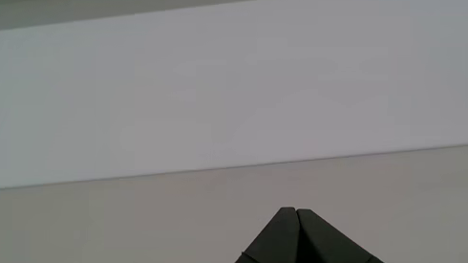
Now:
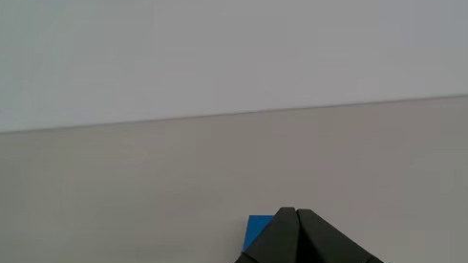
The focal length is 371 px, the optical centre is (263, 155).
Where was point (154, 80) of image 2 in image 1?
[115, 137]
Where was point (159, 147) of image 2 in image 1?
[120, 203]
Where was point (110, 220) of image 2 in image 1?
out of view
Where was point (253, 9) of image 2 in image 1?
[214, 70]
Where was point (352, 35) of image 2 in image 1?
[309, 95]
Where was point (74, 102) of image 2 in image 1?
[31, 158]
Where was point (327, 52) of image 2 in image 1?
[285, 110]
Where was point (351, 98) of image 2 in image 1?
[311, 152]
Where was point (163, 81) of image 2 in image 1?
[125, 138]
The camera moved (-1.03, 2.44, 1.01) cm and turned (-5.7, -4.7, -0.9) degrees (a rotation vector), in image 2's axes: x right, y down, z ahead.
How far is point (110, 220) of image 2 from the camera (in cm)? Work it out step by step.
Same point in image 1: out of view, so can't triangulate
Depth ≈ 45.4 cm
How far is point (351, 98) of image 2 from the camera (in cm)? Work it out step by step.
Same point in image 1: (311, 152)
Lens distortion: small
Without the rotation = (311, 152) rotated by (5.7, 4.7, 0.9) degrees = (343, 116)
Parallax in y = 116 − 98 = 18 px
Pixels from centre = 116 − 155 = -39 px
Depth = (focal length × move down − pixels from centre × move ahead) / parallax = (371 × 2.44 − (-39) × 1.01) / 18 = (905.24 − (-39.39)) / 18 = 944.63 / 18 = 52.5 cm
